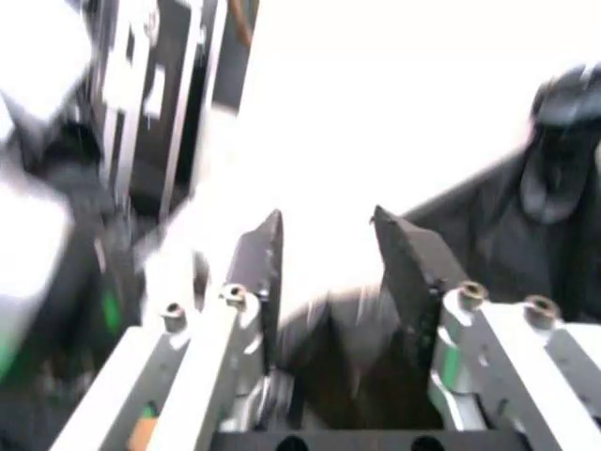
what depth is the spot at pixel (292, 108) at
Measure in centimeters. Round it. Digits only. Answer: 62
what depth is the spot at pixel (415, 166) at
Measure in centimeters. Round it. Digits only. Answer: 45
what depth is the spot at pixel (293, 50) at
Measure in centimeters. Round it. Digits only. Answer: 62
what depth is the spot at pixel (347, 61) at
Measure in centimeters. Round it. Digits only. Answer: 54
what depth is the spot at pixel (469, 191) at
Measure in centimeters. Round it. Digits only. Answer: 37
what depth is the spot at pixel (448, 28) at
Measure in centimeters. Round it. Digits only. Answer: 43
